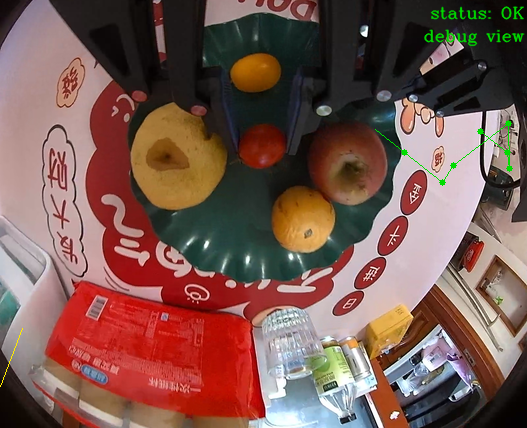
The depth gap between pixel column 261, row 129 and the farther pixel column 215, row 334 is 9 centimeters.
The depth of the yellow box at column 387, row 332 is 29 centimeters.
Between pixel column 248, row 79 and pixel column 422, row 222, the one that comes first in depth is pixel column 248, row 79.
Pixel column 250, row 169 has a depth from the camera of 17 centimeters.
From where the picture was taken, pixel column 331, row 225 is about 15 centimeters away.
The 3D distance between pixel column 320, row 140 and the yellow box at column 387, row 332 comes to 42 centimeters.
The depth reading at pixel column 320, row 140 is 13 centimeters.
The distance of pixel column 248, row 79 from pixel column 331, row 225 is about 12 centimeters.
